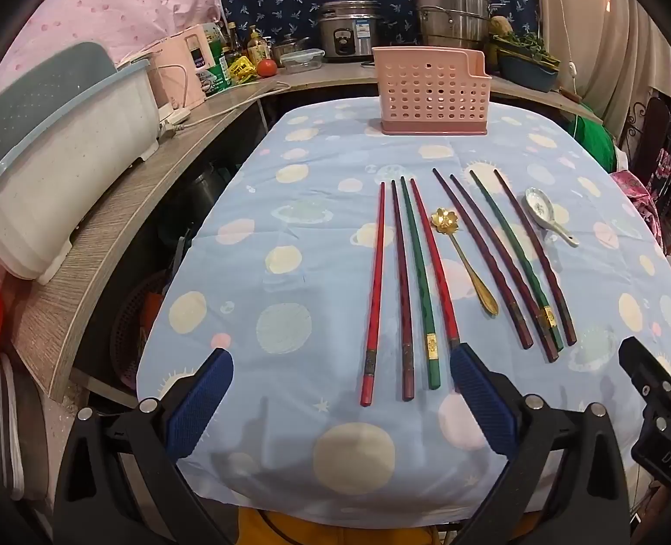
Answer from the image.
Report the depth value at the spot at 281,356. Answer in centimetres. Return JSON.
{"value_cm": 19.2}
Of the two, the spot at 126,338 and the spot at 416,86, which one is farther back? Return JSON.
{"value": "spot at 126,338"}
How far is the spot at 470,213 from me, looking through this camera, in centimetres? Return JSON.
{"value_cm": 25.2}
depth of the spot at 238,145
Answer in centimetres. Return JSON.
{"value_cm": 64.8}
